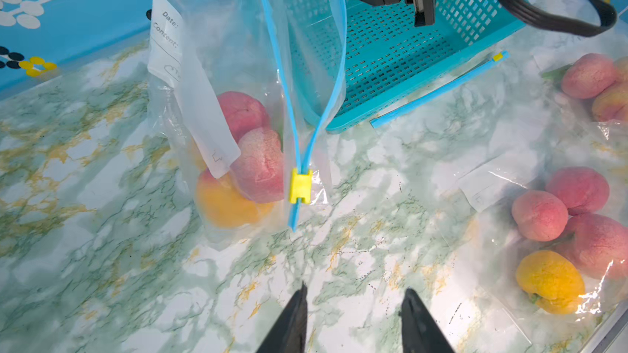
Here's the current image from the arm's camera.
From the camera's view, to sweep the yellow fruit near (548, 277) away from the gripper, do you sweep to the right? Yes.
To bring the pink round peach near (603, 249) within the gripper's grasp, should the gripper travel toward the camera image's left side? No.
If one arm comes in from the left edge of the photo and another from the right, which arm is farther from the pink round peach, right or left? Left.
